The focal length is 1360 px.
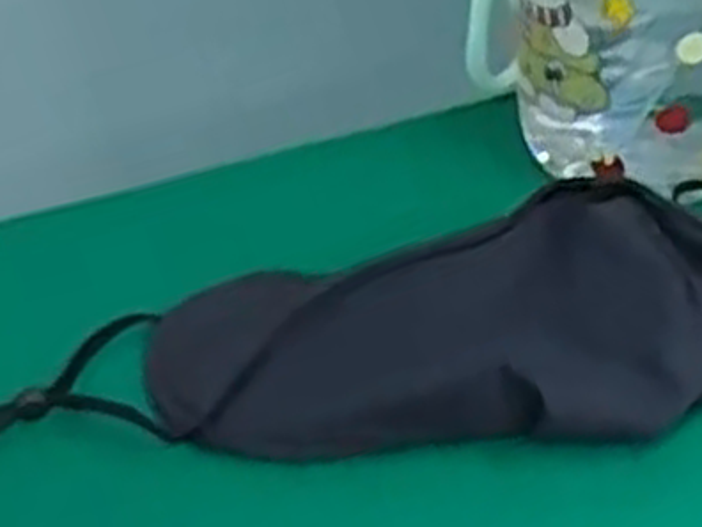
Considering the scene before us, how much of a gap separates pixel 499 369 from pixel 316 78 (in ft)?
1.359

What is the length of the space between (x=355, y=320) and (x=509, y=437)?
47 mm

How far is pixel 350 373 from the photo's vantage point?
0.331m

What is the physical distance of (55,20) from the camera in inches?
22.87

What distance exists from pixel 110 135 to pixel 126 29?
3.64 inches

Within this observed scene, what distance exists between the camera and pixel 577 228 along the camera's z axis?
1.131 feet

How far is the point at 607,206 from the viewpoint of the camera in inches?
13.69

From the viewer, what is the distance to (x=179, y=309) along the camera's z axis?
0.378 meters

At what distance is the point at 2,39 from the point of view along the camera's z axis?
1.944 ft

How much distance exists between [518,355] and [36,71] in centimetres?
36.0

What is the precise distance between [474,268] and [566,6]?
0.079m

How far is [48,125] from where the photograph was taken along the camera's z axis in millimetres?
661

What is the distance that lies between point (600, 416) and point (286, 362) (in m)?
0.077

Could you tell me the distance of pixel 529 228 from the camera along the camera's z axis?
34.7 centimetres

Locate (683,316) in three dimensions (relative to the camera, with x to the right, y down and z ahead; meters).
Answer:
(0.083, 0.013, 0.332)

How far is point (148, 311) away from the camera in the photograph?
37.5 centimetres

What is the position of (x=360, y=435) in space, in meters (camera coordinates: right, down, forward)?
(0.002, 0.042, 0.333)

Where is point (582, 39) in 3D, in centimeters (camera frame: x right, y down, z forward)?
(6.5, -6.3, 37.7)
